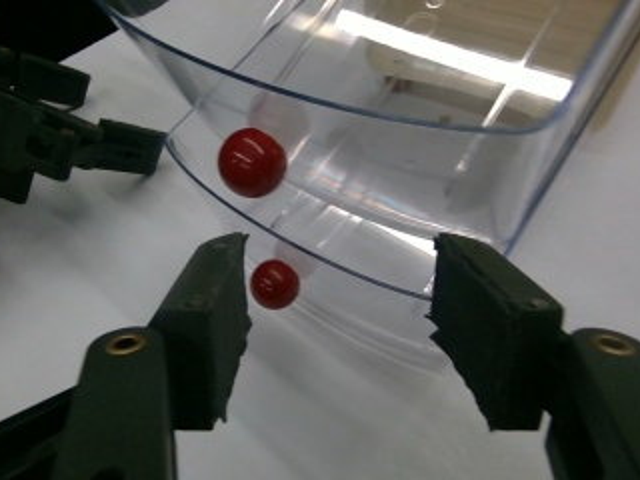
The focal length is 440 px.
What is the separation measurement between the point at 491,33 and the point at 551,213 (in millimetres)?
144

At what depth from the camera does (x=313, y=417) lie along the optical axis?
0.518 feet

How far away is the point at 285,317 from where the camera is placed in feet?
0.602

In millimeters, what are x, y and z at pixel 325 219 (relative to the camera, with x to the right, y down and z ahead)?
(2, -10, 212)

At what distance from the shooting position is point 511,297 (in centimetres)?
7.4

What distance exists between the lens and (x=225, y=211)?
0.221 meters

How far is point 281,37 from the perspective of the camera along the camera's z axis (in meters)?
0.314

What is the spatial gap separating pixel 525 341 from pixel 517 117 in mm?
202

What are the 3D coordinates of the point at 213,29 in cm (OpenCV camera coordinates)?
(-8.2, -16.2, 32.9)

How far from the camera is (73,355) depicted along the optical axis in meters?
0.180

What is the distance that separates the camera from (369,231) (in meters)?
0.206

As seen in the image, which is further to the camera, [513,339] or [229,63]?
[229,63]

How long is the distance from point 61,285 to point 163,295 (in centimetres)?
5.3

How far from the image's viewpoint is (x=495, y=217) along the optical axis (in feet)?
0.667

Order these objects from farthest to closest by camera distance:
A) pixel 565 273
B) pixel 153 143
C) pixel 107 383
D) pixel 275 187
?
pixel 153 143 → pixel 565 273 → pixel 275 187 → pixel 107 383

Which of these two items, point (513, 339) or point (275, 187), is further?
point (275, 187)

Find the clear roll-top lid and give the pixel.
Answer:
(363,131)
